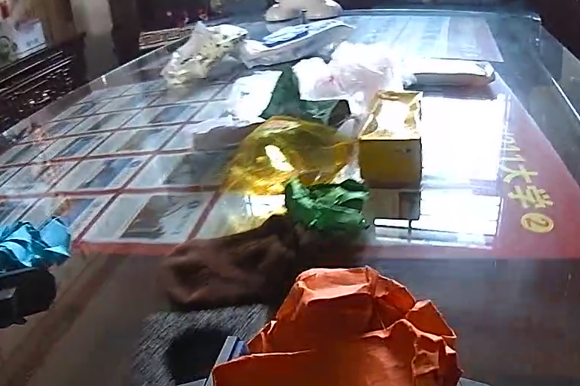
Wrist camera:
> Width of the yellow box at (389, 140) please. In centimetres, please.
About 4.6 cm.
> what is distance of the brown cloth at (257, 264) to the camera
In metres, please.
The camera is 0.265 m from the brown cloth at (257, 264).
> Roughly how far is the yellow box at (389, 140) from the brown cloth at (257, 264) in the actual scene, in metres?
~0.144 m
